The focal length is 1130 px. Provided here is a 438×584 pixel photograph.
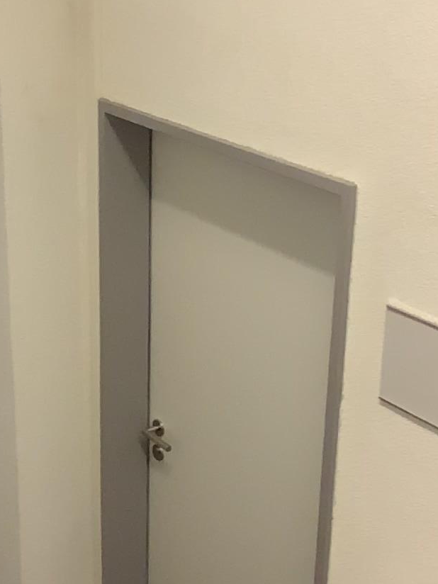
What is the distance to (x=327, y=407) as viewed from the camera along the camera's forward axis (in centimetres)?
271

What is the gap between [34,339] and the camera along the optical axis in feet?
10.3

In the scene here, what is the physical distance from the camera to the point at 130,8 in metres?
2.79

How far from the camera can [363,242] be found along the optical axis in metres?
2.33

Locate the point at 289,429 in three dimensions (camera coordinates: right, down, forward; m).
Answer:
(0.18, 0.35, 2.88)

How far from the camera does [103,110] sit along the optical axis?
10.0 feet

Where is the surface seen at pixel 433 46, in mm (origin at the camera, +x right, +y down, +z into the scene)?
(389, -448, 2079)

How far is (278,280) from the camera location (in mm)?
2776

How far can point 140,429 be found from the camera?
11.4 ft

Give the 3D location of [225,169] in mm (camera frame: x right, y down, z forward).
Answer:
(16, -312, 2863)

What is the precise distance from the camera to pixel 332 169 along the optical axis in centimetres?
235

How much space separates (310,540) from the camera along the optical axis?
2.85m
